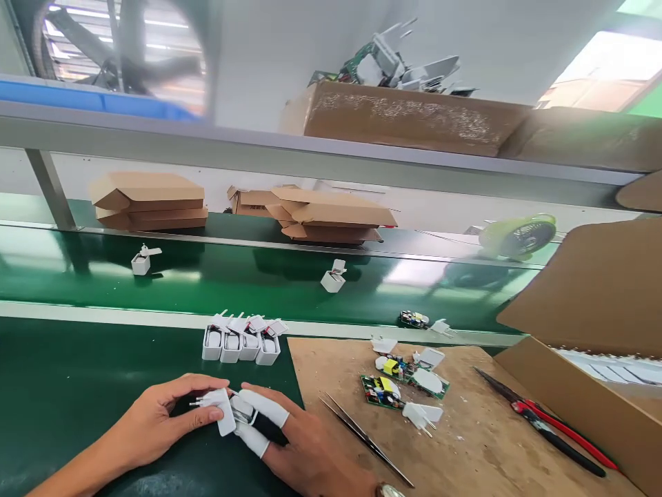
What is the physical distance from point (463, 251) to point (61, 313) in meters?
1.562

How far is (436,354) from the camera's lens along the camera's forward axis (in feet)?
1.725

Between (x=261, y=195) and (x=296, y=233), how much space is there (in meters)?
1.012

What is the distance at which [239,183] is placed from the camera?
179.7 cm

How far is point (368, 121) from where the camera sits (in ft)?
0.990

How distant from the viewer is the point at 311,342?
486mm

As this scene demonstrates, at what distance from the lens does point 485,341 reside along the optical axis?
2.319 ft

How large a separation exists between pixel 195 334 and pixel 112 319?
0.538ft

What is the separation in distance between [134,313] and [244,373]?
0.258 meters

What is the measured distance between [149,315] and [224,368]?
7.52 inches

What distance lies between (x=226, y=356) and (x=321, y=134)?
465 mm

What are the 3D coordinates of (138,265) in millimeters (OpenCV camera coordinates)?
(-473, 59, 462)

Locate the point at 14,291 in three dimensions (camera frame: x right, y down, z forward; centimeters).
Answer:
(-68.9, 13.6, 29.8)

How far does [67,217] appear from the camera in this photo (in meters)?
0.504

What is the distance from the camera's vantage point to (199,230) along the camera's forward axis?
0.856 metres

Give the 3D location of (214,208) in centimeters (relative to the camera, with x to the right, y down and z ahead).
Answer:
(-106.9, -51.8, 199.9)

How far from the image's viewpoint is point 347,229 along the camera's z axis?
936 millimetres

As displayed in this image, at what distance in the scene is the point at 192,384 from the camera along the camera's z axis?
241 mm
